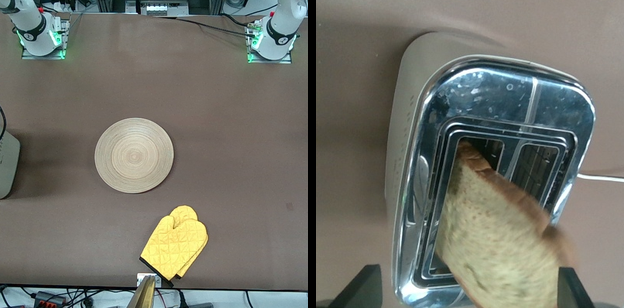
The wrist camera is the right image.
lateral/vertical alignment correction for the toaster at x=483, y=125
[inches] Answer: right by 0.2in, then up by 3.2in
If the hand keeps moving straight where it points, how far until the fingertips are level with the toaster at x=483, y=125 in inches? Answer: 2.5in
